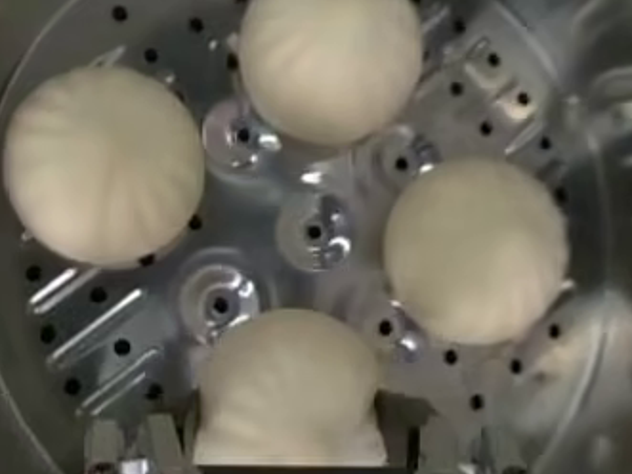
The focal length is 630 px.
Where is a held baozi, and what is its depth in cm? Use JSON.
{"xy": [287, 388], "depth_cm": 22.2}
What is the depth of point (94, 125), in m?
0.213
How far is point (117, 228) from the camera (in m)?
0.219
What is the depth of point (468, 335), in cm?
24.4
